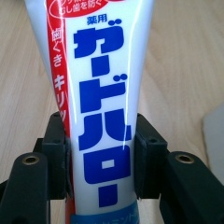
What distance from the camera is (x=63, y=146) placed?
71 millimetres

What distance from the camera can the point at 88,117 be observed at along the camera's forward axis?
0.078 m

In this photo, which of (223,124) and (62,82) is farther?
(223,124)

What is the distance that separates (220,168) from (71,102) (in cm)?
15.1

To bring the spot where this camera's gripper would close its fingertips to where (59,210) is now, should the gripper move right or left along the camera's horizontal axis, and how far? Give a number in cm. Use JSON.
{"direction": "left", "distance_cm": 2.9}

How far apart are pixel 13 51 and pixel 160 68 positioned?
0.163 metres

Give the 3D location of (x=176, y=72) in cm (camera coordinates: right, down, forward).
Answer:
(7.2, -4.5, 24.6)

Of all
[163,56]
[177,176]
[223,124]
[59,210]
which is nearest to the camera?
[177,176]

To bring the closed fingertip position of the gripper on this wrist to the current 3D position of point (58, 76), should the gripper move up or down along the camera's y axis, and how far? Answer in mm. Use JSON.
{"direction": "up", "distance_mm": 20}

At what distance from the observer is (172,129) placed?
20.7 cm

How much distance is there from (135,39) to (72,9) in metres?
0.026

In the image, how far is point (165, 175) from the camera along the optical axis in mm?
75

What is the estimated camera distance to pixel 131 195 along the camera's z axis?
86 mm

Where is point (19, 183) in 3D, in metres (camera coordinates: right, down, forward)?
(-0.026, 0.020, 0.053)

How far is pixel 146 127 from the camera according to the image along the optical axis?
3.47 inches

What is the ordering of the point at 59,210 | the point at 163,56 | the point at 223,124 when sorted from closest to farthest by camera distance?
the point at 59,210, the point at 223,124, the point at 163,56

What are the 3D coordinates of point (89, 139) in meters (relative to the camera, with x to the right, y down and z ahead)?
(-0.009, 0.011, 0.079)

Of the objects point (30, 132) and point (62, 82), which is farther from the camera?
point (30, 132)

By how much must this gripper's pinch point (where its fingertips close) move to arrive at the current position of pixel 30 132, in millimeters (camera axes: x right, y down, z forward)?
(-60, 12, 53)

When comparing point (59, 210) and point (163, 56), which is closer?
point (59, 210)

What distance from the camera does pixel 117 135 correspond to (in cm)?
8.1

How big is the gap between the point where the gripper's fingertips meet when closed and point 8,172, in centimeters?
8.8

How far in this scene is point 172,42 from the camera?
269mm

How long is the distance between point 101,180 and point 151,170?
0.020m

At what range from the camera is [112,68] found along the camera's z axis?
77 mm

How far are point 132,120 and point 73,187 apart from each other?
0.119ft

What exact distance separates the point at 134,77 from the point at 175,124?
14.3 centimetres
